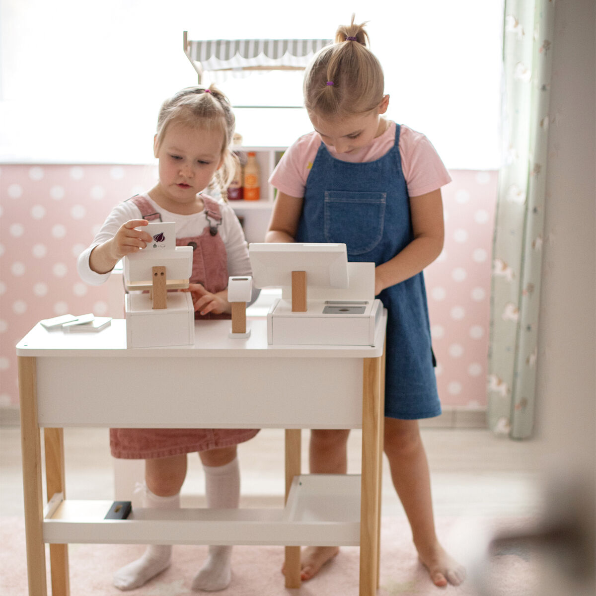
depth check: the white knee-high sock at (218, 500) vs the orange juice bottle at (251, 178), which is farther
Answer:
The orange juice bottle.
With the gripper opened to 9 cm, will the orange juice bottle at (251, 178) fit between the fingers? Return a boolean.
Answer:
True
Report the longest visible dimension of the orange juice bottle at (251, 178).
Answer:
Roughly 12 cm.
